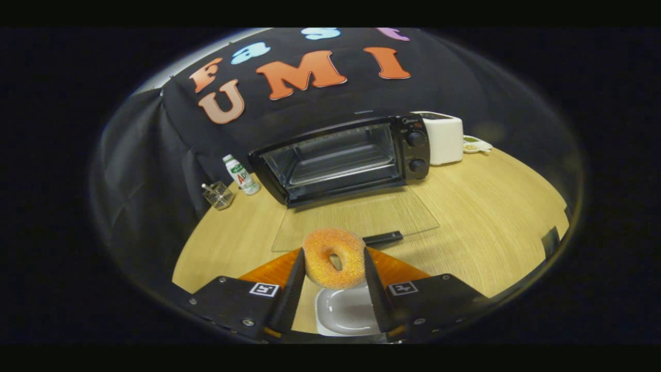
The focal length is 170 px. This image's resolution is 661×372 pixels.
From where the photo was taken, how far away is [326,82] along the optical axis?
59.9 centimetres

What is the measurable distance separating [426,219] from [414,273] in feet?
0.674

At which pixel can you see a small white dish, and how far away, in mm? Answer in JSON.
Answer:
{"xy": [344, 311], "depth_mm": 172}

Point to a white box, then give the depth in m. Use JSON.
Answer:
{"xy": [443, 136], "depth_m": 0.310}

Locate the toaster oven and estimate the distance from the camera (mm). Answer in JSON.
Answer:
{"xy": [341, 158], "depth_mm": 425}

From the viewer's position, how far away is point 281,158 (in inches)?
15.30

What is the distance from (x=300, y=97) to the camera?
2.126ft

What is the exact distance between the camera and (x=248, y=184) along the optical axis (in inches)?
21.56

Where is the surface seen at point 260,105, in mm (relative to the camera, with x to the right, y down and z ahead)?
(-367, -494, 669)

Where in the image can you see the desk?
(480, 227)

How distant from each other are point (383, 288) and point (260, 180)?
0.338 metres

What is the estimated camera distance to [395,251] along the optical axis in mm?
233

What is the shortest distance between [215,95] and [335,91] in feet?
2.221

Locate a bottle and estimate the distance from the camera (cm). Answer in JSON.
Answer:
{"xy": [241, 175], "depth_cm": 52.4}

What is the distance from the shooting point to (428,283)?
0.224ft

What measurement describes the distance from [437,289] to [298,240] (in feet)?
0.941

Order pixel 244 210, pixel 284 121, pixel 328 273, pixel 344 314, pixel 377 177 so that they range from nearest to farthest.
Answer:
pixel 328 273 → pixel 344 314 → pixel 377 177 → pixel 244 210 → pixel 284 121

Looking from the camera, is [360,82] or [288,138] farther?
[360,82]

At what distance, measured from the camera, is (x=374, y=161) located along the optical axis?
0.347 m

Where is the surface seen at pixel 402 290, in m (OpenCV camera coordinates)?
(0.035, 0.057, 0.068)

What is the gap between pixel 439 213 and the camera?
262 millimetres

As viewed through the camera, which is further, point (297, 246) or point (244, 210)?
point (244, 210)

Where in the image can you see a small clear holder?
(217, 195)
